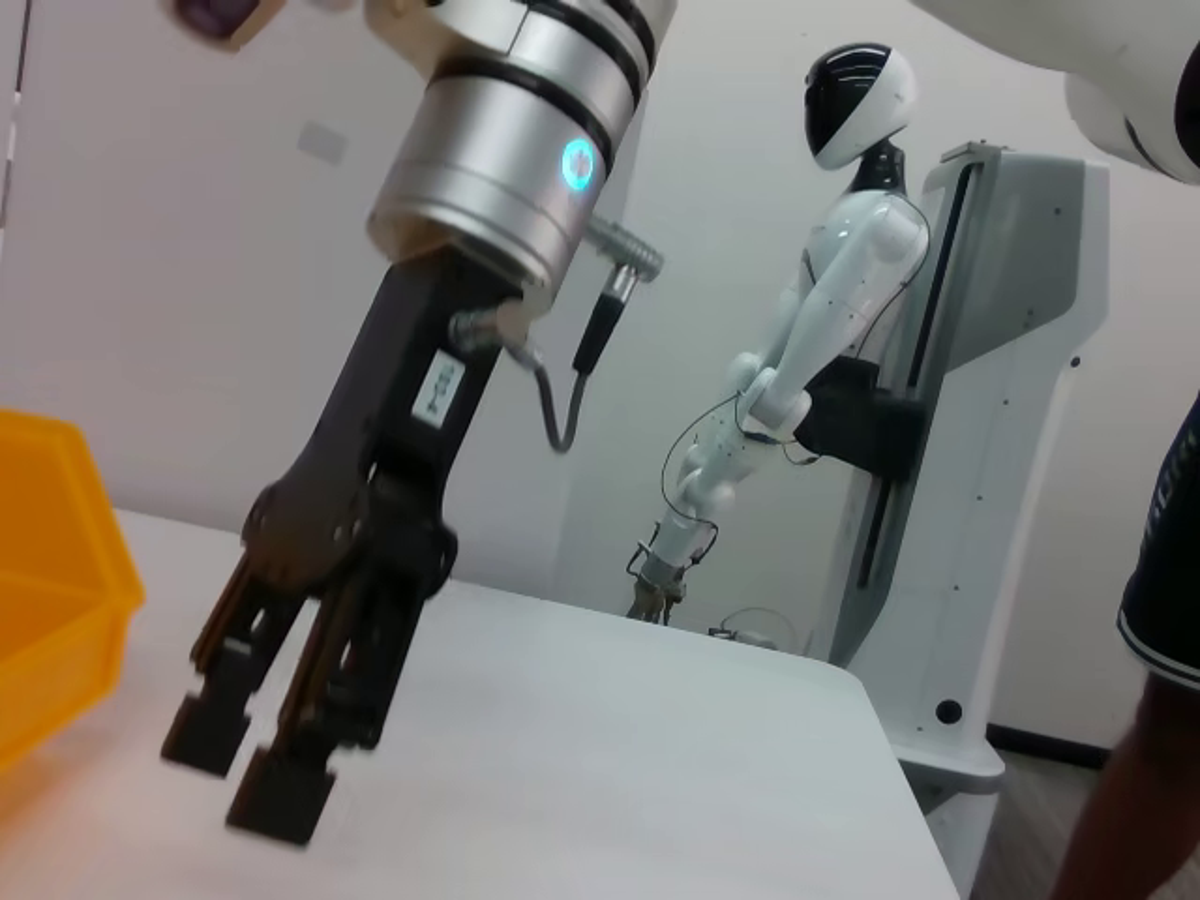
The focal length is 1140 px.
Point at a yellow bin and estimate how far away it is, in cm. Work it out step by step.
Pixel: (68, 576)
Opposite edges: (71, 426), (71, 720)
Size in the image = 720 − 426 = 294 px
True size ≈ 10.7 cm
Distance = focal length × true size / size in the image = 1140 × 10.7 / 294 = 41.5 cm
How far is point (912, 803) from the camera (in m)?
0.55
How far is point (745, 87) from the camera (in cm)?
261.1
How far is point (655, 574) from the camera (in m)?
2.02
